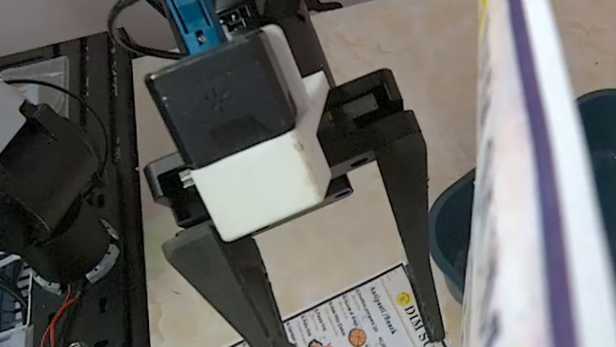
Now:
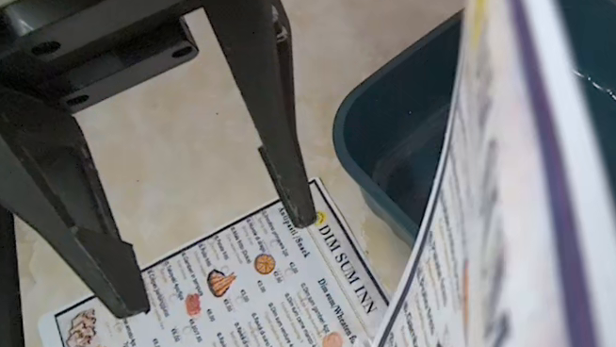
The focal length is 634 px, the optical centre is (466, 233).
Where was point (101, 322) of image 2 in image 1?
out of view
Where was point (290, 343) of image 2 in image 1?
out of view
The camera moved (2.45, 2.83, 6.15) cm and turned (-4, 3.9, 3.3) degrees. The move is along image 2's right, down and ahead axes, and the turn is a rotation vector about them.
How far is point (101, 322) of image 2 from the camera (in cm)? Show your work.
In image 1: out of view, so can't triangulate
Depth by eye ≈ 43.3 cm
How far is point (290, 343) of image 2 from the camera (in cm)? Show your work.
In image 1: out of view, so can't triangulate
Depth by eye ≈ 42.7 cm
